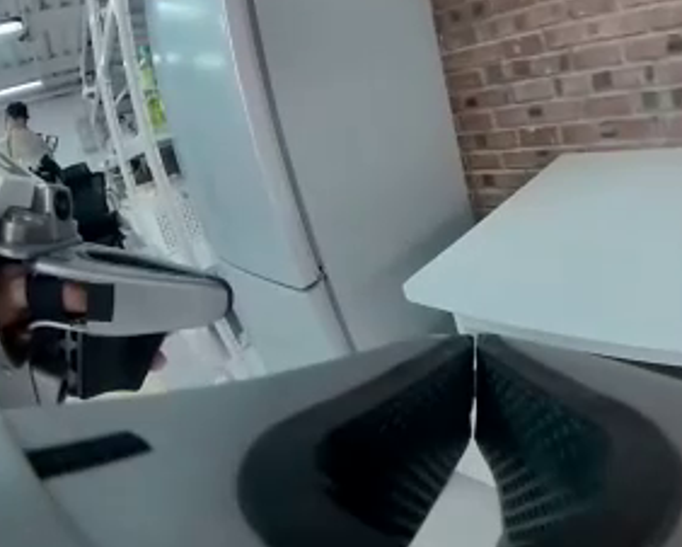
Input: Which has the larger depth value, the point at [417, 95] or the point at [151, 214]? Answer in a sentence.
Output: The farther one is the point at [151, 214].
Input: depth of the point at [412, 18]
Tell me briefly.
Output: About 28.3 inches.
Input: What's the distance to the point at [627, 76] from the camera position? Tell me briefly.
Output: Depth: 20.3 inches.
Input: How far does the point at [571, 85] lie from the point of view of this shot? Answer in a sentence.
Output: I'd say 24.6 inches.
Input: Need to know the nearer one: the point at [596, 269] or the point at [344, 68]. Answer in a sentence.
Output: The point at [596, 269] sits closer.
